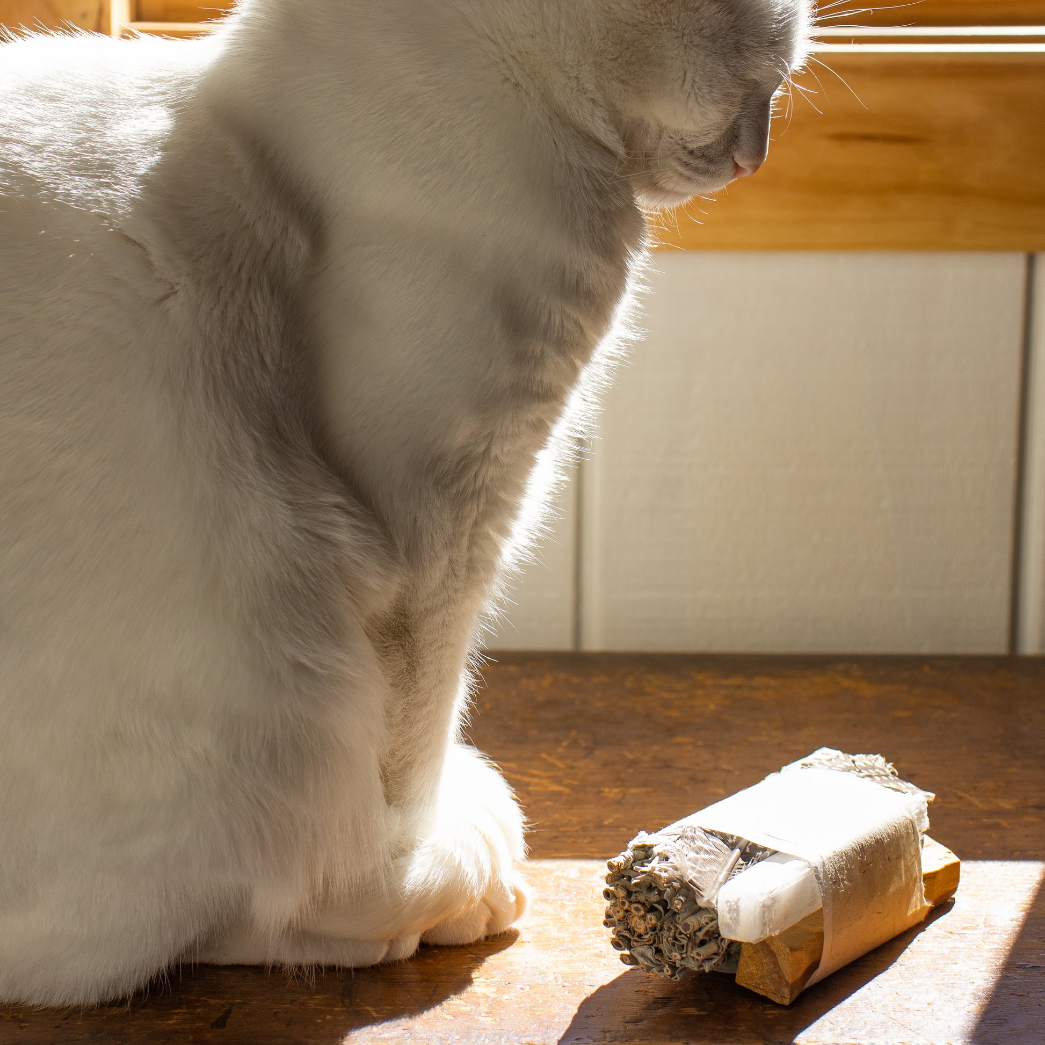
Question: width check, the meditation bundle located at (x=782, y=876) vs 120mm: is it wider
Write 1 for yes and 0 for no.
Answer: 0

